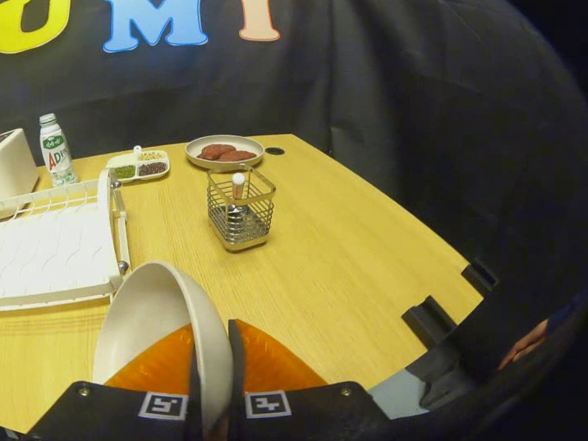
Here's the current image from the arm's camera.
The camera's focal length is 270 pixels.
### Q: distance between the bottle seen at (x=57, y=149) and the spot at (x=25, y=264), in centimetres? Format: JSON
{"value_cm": 28.6}

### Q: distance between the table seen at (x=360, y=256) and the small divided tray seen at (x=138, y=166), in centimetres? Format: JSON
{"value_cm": 51.6}

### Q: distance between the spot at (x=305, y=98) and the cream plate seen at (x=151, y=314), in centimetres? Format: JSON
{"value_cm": 102.8}

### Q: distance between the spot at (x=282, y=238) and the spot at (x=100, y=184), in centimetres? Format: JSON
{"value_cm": 27.2}

